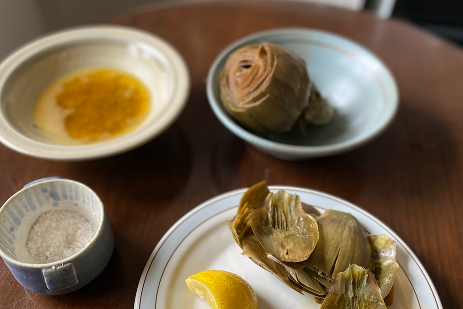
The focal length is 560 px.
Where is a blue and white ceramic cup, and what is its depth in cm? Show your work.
Position in the image: (25, 219)
Edges: (9, 198), (97, 275)
Size in pixels = √((97 − 9)² + (275 − 198)²) = 117 px
True size ≈ 8.3 cm
Depth = focal length × true size / size in pixels = 560 × 8.3 / 117 = 39.7 cm
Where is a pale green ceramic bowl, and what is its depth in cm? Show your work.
Position in the image: (333, 81)
Edges: (206, 86), (397, 97)
Size in pixels = √((397 − 206)² + (97 − 86)²) = 191 px
True size ≈ 17.8 cm
Depth = focal length × true size / size in pixels = 560 × 17.8 / 191 = 52.2 cm
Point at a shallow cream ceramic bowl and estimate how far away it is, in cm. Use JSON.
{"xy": [74, 57], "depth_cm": 57.1}
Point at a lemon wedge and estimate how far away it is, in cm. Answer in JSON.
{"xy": [227, 303], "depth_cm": 37.7}
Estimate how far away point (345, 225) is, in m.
0.41
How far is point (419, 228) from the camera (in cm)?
46.4
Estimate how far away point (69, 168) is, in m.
0.50
